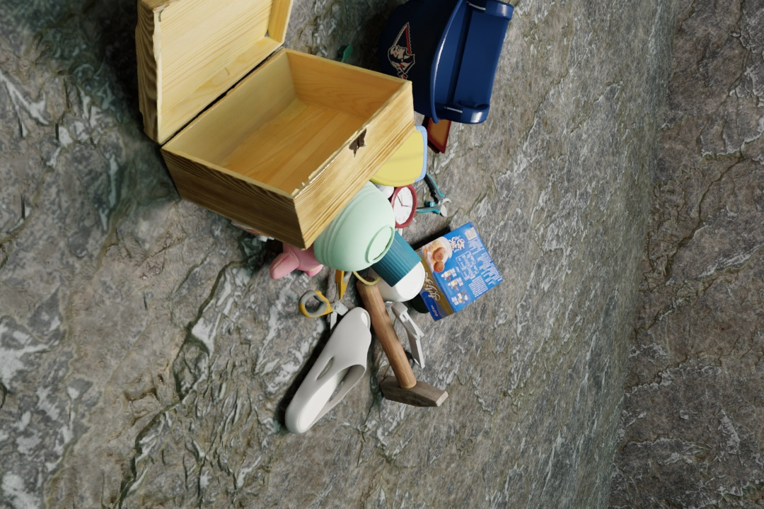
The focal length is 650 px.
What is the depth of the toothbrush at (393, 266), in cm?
133.9
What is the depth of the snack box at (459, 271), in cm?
141.7
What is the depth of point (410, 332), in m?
1.352
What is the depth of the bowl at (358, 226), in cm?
100.7
